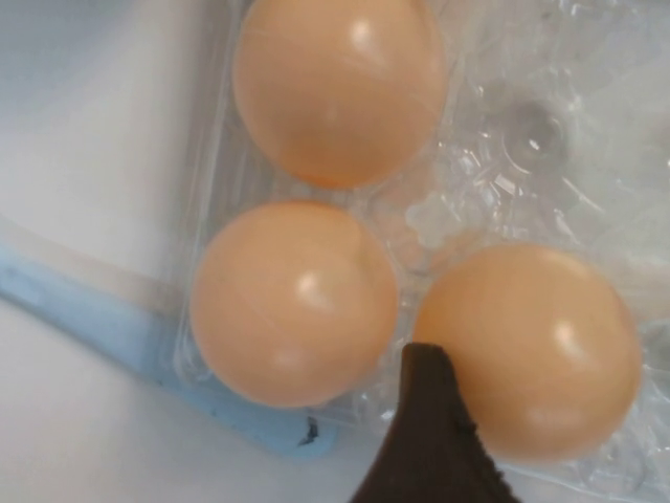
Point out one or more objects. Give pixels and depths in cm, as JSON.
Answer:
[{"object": "light blue strip", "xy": [116, 326], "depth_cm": 19.1}]

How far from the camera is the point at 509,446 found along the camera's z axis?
0.126 metres

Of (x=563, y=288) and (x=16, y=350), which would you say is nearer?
(x=563, y=288)

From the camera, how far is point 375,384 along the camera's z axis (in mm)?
183

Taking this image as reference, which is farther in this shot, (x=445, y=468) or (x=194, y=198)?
(x=194, y=198)

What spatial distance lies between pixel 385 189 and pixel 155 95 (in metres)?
0.074

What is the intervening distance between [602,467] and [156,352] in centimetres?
13.1

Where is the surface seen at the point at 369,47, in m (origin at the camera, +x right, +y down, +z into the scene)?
(0.006, -0.040, 0.122)

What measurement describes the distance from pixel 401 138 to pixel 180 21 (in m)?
0.088

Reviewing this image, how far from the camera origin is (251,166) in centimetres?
18.4

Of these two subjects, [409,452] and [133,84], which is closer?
[409,452]

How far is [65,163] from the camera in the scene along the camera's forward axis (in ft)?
0.630

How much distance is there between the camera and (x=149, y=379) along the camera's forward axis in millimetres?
194

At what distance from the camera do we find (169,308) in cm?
19.1

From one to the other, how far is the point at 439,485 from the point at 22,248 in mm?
165

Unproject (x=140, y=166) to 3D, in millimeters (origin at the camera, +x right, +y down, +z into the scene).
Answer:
(-58, -27, 189)

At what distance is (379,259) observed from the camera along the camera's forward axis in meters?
0.139

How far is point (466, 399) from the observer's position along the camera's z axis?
12.6cm
